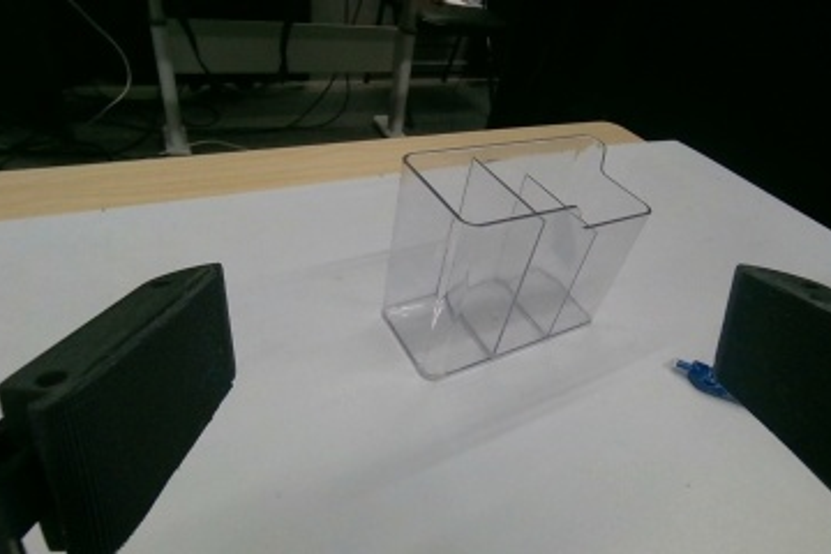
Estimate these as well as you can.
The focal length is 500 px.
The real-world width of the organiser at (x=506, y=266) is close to 13.7 cm.
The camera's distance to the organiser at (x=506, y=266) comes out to 22.9 cm.
